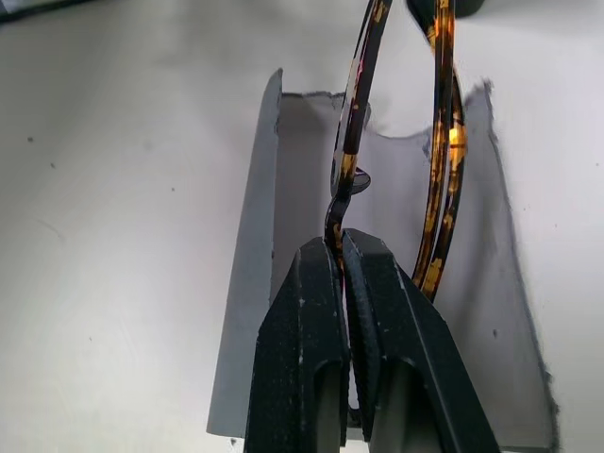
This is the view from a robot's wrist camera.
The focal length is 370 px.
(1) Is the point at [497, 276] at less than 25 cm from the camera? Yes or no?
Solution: yes
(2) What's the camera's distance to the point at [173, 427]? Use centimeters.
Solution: 13.9 cm
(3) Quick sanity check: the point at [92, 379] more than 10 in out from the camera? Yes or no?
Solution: no
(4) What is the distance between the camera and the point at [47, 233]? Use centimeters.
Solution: 17.4 cm
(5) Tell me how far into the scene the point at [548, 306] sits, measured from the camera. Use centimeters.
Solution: 16.9 cm
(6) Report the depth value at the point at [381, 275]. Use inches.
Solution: 2.9 in
